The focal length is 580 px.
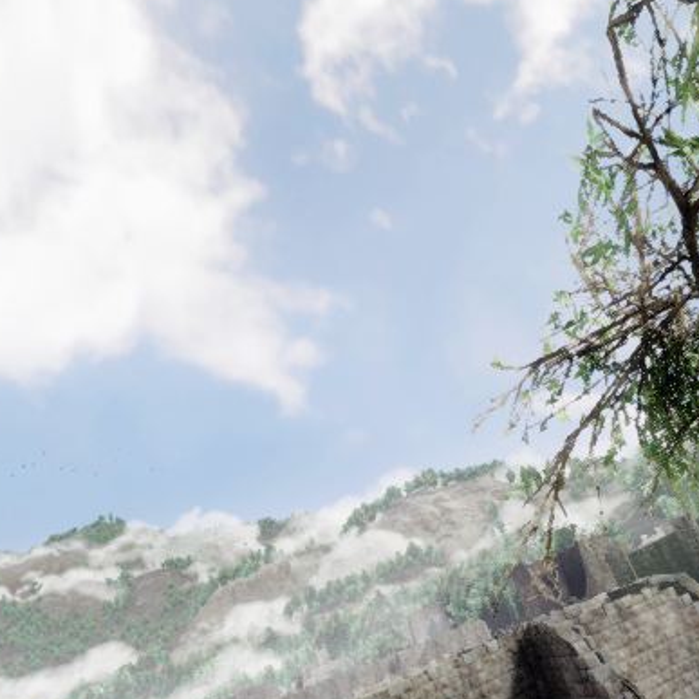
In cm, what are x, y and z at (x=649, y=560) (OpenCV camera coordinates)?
(1853, 1306, 3263)

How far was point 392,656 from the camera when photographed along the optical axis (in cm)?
7186

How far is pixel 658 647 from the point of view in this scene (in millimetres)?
21080

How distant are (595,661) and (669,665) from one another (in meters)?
6.94

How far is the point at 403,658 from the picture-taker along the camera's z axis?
6592 cm

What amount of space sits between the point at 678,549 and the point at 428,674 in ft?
65.9

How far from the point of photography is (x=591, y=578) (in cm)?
3943

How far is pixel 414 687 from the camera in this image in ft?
65.8

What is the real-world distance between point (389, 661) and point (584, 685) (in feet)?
202

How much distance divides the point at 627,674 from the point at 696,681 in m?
2.98

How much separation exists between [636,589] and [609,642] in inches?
348

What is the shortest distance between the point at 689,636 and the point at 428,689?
36.4 ft

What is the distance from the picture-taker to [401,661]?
63.6 meters

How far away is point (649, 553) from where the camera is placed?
32682 mm

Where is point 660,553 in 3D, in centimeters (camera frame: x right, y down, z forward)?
(1898, 1247, 3218)

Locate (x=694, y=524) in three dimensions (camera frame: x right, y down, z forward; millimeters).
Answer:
(20120, 10227, 30525)

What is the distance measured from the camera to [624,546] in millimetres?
34155

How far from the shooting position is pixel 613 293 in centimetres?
263
